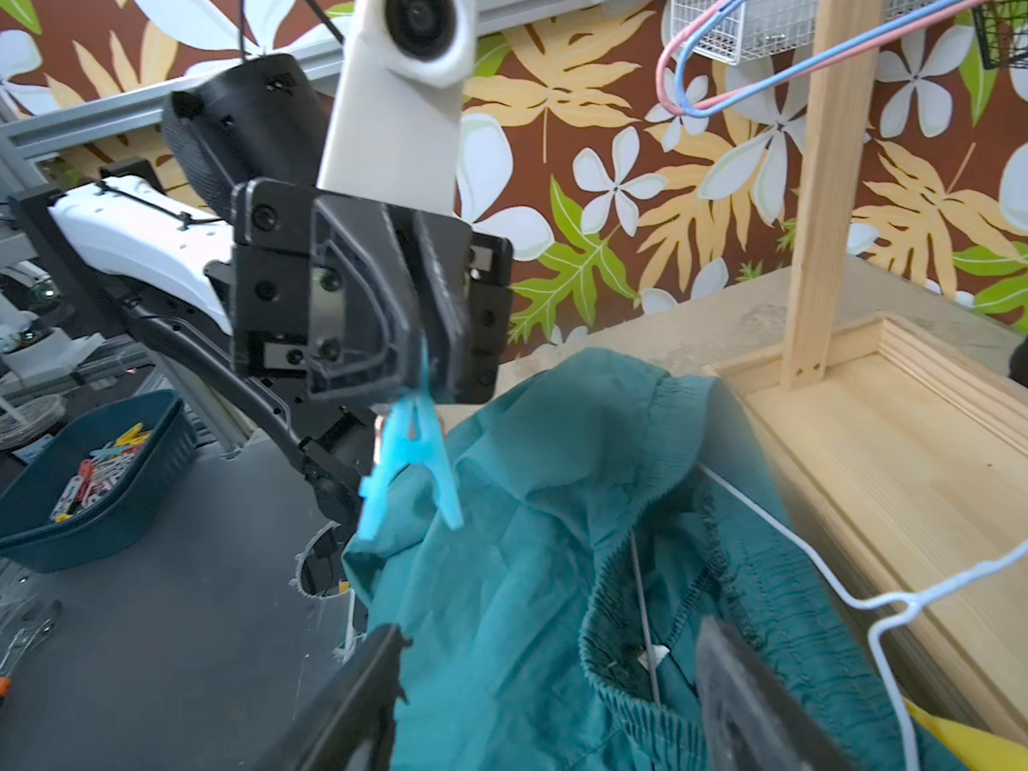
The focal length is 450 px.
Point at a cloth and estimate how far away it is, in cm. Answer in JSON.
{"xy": [529, 711], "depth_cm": 21.0}
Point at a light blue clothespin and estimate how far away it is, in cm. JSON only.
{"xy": [412, 413], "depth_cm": 12.5}
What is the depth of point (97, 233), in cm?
32.1
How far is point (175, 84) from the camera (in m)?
0.476
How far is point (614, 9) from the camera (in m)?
0.559
